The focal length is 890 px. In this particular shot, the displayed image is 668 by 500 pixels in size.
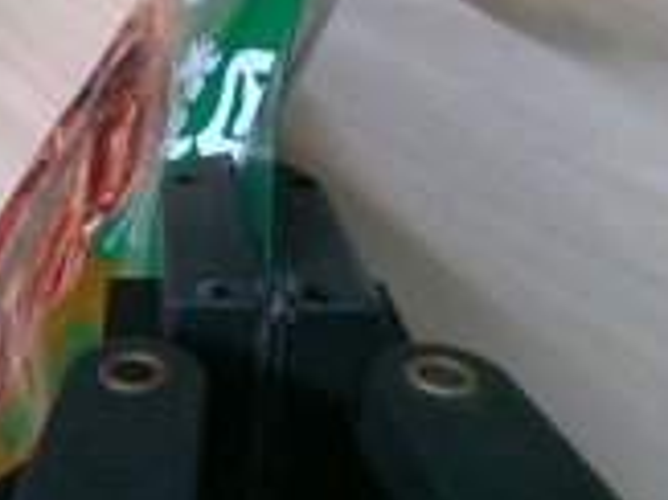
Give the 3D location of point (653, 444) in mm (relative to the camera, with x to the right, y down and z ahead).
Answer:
(68, 42, 219)

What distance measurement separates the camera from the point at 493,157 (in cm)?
24.7

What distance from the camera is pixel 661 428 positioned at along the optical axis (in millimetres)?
220

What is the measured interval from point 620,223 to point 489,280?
0.111 feet

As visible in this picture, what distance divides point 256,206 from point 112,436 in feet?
0.12

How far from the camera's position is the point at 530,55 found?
25.4 centimetres

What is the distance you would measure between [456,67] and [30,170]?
130 mm

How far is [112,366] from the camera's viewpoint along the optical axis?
71 millimetres

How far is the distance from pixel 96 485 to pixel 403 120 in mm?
206

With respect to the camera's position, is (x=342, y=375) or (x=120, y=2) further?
(x=120, y=2)

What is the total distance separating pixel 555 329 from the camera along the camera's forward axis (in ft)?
0.76

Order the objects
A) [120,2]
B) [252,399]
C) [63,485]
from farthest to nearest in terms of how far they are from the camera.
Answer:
1. [120,2]
2. [252,399]
3. [63,485]

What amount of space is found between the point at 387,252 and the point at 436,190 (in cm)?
2.1

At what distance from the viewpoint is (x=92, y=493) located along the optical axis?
0.189 ft

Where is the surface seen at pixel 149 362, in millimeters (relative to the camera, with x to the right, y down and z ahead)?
(-15, 9, 72)

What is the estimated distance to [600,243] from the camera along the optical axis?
0.770 ft

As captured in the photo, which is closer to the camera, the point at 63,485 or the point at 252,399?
the point at 63,485

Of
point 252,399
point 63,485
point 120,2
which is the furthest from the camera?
point 120,2

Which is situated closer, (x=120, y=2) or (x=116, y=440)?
(x=116, y=440)

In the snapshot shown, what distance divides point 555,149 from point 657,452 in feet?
0.25

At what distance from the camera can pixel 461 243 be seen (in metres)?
0.24

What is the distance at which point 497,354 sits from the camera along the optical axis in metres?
0.23

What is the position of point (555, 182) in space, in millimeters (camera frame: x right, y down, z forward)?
(54, -18, 242)
